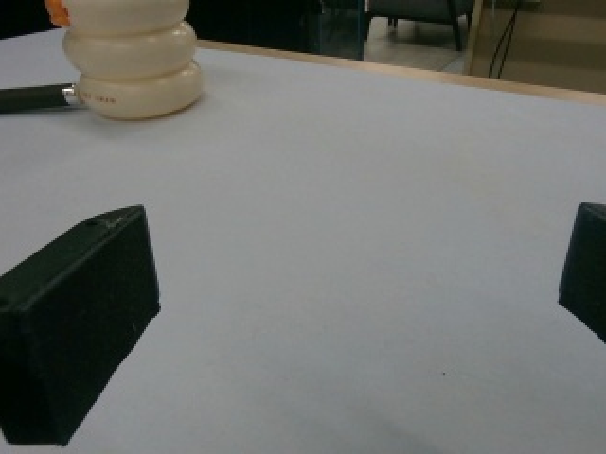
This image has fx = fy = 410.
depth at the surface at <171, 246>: 21.4 cm.
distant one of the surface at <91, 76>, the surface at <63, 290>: The surface at <91, 76>.
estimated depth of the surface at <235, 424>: 13.7 cm.
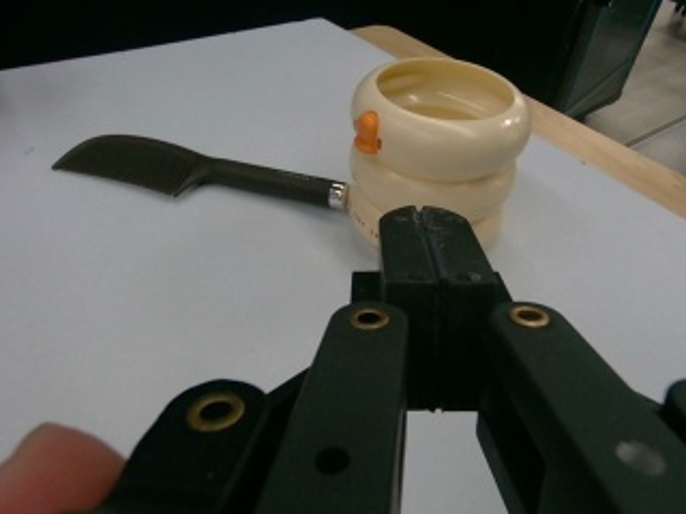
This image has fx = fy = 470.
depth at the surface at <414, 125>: 22.8 cm.
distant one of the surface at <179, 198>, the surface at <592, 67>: The surface at <592, 67>.
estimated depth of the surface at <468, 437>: 21.7 cm.
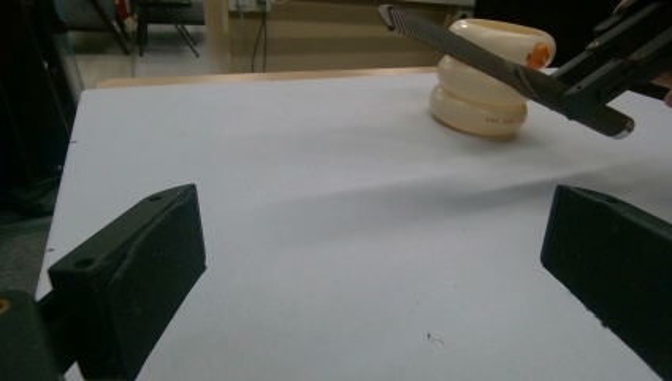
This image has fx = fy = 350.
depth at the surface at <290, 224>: 21.8 cm.
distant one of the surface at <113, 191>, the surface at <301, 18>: The surface at <301, 18>.
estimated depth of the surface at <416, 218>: 23.7 cm.
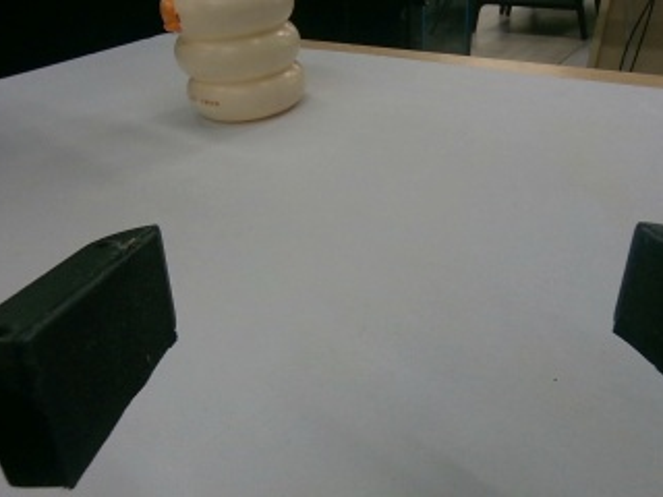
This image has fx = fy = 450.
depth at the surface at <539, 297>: 18.4 cm.
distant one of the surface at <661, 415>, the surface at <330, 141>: The surface at <330, 141>.
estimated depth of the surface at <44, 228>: 28.1 cm.
